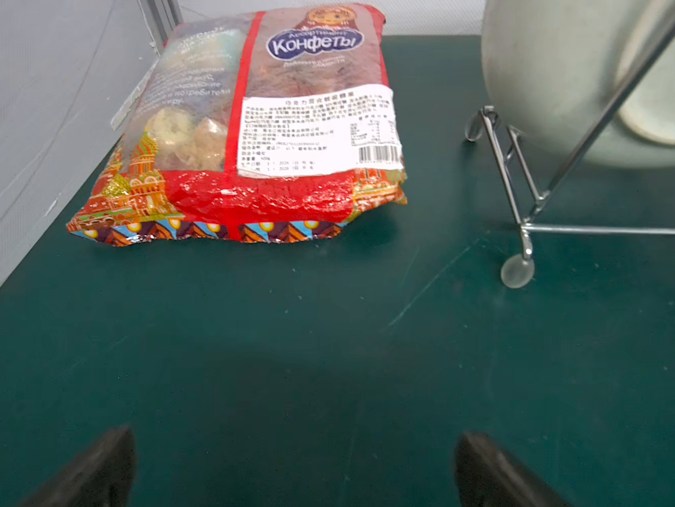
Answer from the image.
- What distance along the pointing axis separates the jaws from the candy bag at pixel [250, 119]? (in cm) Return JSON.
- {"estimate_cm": 16.9}
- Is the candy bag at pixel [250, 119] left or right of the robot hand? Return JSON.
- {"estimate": "left"}
